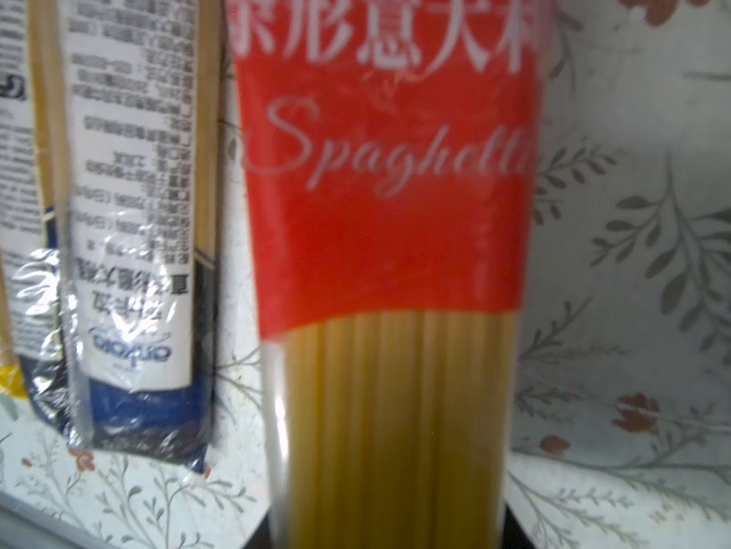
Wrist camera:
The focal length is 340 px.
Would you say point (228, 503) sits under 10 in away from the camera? Yes.
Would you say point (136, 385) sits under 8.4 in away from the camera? Yes.
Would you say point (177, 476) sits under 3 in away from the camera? No.
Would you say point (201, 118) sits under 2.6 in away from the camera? No.
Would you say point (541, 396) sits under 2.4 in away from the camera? No.
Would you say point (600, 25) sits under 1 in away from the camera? No.
